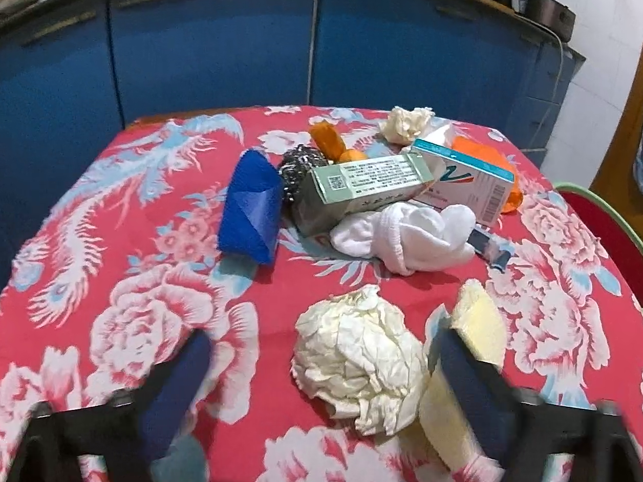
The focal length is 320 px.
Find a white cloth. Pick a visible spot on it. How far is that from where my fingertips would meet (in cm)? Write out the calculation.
Where the fingertips would meet: at (327, 327), depth ≈ 13.1 cm
White cloth: at (412, 237), depth ≈ 17.9 cm
Forward = object depth − fingertip depth = 17.9 − 13.1 = 4.8 cm
Right of the fingertips ≈ 4.9 cm
Down from the fingertips ≈ -3.9 cm
Distance = √(forward² + right² + down²) = √(4.8² + 4.9² + (-3.9)²) = 7.9 cm
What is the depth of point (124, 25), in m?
0.35
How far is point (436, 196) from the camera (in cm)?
25.6
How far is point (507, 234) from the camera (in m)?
0.25
